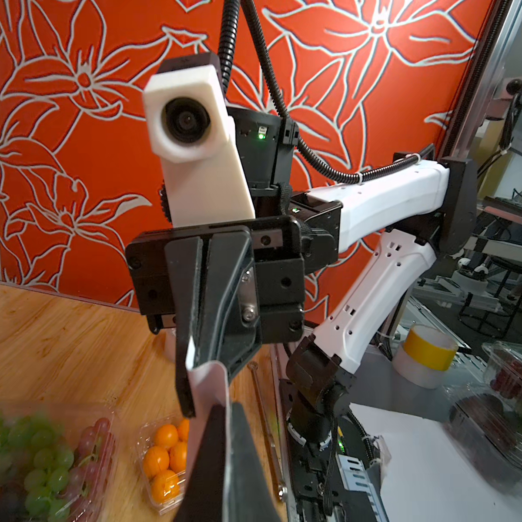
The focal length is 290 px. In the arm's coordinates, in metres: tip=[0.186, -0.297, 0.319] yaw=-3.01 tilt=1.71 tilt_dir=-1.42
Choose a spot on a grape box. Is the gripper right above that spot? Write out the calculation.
Grape box: pixel (16, 456)
Spot straight below the gripper: (222, 417)
Offset right in the image ≈ -0.181 m
Offset up in the image ≈ 0.145 m, ignoring height (the point only appears below the landing spot because of the viewpoint)
Image right, in the arm's axes = (cos(yaw), sin(yaw)) = (cos(-3.01), sin(-3.01)) = (-0.991, -0.131)
Image up, in the arm's axes = (-sin(yaw), cos(yaw)) = (0.131, -0.991)
Move = offset right × image right + offset up × image up = -0.181 × (-0.991, -0.131) + 0.145 × (0.131, -0.991) = (0.198, -0.120) m
Goal = tip + move = (0.186, -0.297) + (0.198, -0.120) = (0.384, -0.417) m
Distance to move = √(0.198² + (-0.120)²) = 0.232 m
Lined up (within 0.02 m)? 0.232 ≥ 0.02, so no
